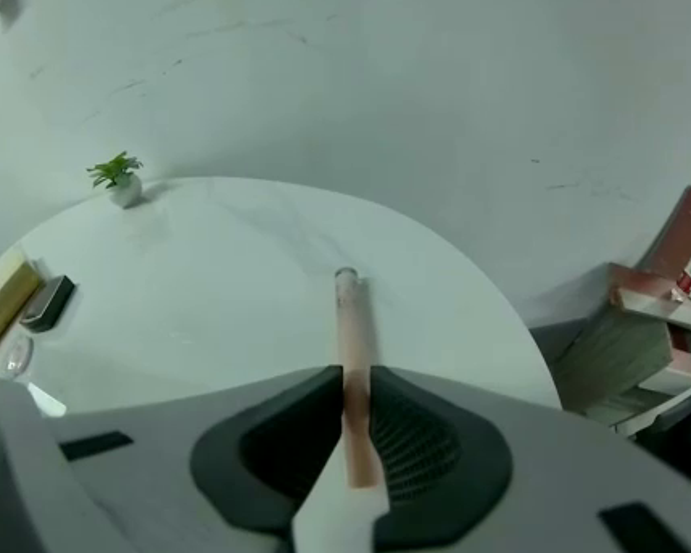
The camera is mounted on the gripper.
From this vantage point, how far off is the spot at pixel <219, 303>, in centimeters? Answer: ~17.6 cm
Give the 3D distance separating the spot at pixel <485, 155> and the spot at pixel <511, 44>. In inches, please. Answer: ~7.1 in
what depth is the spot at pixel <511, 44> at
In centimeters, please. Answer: ~20.8 cm
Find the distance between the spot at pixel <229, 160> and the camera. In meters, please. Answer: ~0.354 m
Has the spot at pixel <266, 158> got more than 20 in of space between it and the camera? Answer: no
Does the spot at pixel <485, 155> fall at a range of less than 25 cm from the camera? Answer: no
